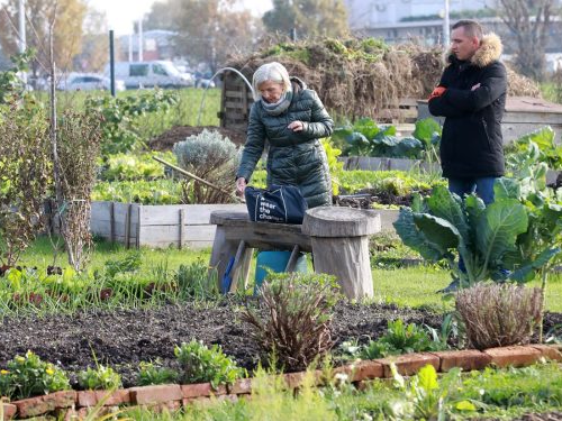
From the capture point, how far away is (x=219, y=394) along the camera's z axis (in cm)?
1037

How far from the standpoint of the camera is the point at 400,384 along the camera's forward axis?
31.5 ft

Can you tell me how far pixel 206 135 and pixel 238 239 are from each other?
9159 mm

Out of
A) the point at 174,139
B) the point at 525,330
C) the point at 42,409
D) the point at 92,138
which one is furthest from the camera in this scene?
the point at 174,139

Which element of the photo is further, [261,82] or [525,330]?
[261,82]

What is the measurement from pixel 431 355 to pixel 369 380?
0.44m

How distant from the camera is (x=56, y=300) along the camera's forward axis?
14.2m

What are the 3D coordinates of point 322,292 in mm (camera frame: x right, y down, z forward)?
(182, 364, 11235)

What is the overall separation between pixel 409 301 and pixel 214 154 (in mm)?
8758

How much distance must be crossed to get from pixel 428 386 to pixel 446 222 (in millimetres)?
5026

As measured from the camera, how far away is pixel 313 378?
29.8ft

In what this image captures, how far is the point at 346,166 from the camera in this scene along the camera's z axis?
31.8m

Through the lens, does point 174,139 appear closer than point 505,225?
No

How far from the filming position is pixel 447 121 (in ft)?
55.1

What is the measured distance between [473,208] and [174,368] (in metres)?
3.95

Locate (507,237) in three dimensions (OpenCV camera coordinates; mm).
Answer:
(1242, 148, 13881)

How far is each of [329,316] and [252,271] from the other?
738cm

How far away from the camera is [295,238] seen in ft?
50.6

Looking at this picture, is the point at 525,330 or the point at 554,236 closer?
the point at 525,330

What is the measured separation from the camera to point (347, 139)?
109 feet

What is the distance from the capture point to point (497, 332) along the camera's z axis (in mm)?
11762

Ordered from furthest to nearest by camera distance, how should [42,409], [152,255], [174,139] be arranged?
[174,139]
[152,255]
[42,409]

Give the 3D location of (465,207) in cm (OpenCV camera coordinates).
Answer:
(107, -2, 1465)
